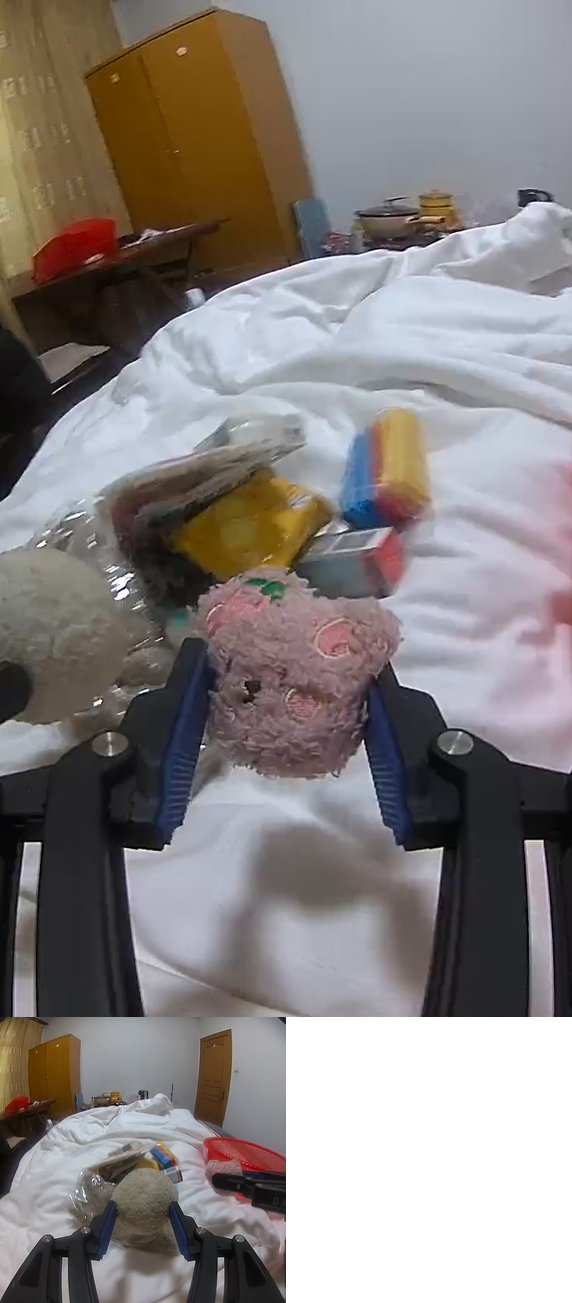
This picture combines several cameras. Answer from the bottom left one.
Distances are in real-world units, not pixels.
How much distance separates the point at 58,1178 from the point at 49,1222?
0.092 meters

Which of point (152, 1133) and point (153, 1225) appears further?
point (152, 1133)

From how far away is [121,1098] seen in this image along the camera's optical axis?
2.112 meters

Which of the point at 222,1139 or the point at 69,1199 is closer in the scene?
the point at 69,1199

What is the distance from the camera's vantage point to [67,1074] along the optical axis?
61.30 inches

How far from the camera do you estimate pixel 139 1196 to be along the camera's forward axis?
11.2 cm

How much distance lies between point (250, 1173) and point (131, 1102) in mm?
2157

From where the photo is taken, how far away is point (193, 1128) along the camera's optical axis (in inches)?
25.31

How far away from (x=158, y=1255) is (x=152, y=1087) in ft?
8.471

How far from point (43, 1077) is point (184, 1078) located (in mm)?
2542

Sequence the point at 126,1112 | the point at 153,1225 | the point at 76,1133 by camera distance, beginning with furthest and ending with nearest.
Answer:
1. the point at 126,1112
2. the point at 76,1133
3. the point at 153,1225

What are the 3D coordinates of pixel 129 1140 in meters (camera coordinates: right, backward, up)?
(-0.044, -0.440, 0.064)

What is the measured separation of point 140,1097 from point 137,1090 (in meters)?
0.351

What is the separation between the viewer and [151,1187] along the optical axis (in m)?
0.117

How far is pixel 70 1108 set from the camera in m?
1.875

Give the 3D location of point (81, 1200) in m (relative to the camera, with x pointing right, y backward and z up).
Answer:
(-0.086, -0.170, -0.056)

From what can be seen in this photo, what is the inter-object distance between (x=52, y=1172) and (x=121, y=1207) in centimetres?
21.2

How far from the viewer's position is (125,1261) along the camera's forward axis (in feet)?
0.446

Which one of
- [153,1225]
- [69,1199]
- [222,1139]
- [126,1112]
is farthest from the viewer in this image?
[126,1112]

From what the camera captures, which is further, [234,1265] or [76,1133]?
[76,1133]

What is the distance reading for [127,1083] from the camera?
2193 millimetres

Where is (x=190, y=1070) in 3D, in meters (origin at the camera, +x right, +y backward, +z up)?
(0.930, -2.139, 1.794)

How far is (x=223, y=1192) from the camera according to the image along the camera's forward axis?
142 mm
